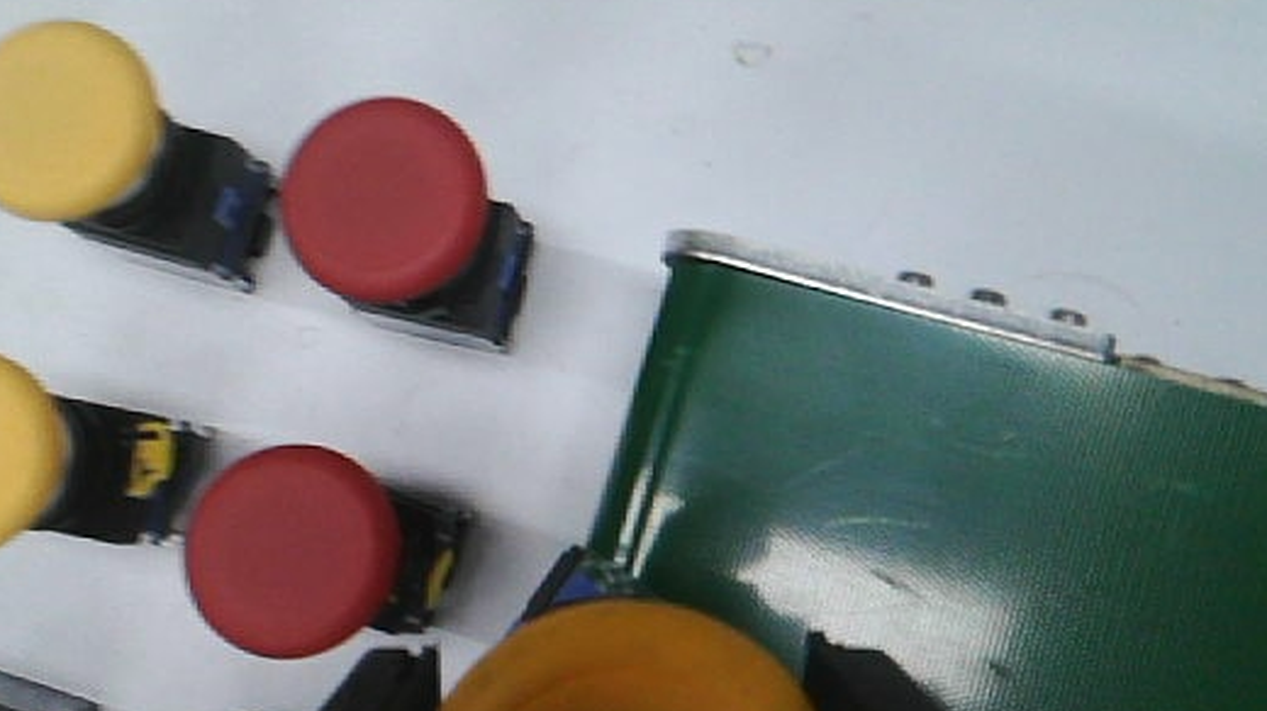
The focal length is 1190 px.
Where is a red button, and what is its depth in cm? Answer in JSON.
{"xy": [383, 203], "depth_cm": 21.6}
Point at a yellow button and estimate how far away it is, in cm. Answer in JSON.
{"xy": [59, 113], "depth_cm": 22.1}
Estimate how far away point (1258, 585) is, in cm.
20.6
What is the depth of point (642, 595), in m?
0.209
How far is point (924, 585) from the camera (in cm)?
20.9
